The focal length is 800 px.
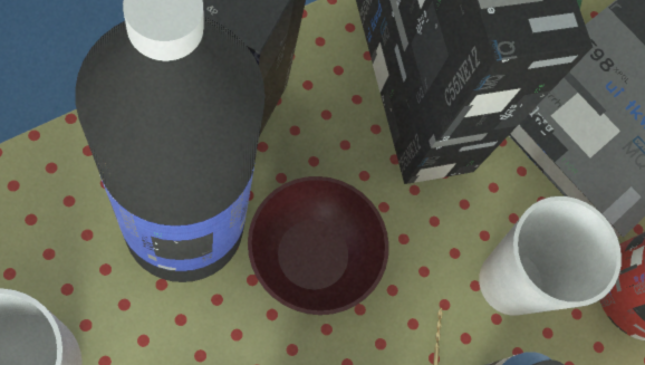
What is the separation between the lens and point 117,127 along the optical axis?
13.87 inches

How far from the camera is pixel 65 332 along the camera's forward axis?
0.513 meters

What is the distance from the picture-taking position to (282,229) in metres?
0.602

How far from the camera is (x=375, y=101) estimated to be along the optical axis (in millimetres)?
653

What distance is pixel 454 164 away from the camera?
611 millimetres

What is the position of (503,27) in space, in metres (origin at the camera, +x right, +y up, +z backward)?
(0.100, 0.085, -0.440)

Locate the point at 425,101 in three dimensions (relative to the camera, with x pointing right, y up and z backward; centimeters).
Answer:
(7.1, 5.6, -55.2)

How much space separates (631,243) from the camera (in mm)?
591

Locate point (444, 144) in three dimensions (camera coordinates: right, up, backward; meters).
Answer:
(0.085, 0.026, -0.556)

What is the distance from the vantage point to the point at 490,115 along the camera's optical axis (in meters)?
0.518

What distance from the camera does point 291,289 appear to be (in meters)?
0.586

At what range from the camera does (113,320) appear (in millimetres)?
571
